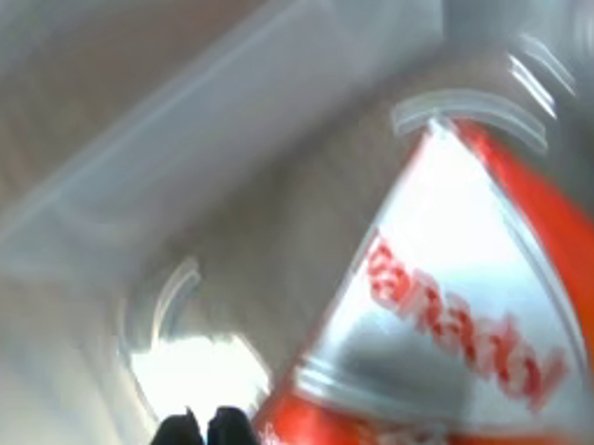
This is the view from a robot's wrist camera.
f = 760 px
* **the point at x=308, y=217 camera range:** 175 millimetres
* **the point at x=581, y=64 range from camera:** 166 millimetres
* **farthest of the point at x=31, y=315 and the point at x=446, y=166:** The point at x=31, y=315
